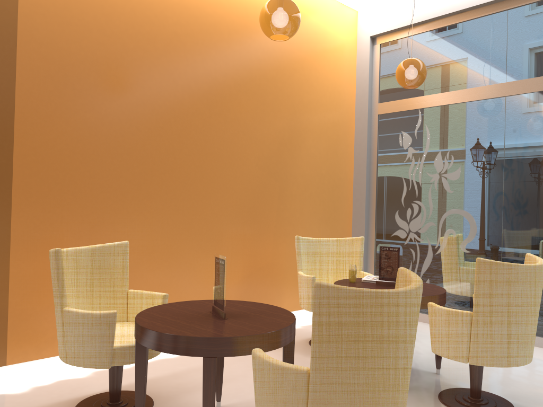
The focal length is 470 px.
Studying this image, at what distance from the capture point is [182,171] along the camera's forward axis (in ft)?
14.2

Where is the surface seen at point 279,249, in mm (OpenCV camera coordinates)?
(85, 515, 5216)

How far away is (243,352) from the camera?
2.21 m

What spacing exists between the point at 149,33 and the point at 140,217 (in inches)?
63.1

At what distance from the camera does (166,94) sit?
4.22 m

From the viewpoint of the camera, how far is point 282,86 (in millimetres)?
5215

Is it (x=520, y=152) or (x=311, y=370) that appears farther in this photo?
(x=520, y=152)

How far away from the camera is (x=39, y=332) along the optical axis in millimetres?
3507

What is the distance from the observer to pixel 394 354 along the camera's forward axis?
1813 millimetres

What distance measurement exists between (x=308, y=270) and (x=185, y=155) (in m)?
1.64

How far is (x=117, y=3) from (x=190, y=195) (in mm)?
1741

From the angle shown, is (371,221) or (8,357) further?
(371,221)

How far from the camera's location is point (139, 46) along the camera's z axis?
403cm

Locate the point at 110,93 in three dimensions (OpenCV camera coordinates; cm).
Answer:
(-132, -91, 386)

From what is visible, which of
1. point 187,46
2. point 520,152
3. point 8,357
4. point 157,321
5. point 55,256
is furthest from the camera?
point 520,152

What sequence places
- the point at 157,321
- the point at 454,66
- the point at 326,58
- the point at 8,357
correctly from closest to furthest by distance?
1. the point at 157,321
2. the point at 8,357
3. the point at 454,66
4. the point at 326,58

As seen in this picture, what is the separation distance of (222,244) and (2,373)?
2102 millimetres

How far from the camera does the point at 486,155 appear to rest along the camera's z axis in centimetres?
498

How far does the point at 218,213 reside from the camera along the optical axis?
463 centimetres

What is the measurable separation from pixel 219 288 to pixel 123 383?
4.38 feet

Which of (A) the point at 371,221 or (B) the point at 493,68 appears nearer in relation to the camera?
(B) the point at 493,68

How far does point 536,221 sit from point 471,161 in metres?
0.91

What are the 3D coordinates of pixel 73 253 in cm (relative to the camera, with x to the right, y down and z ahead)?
(-129, 32, 307)
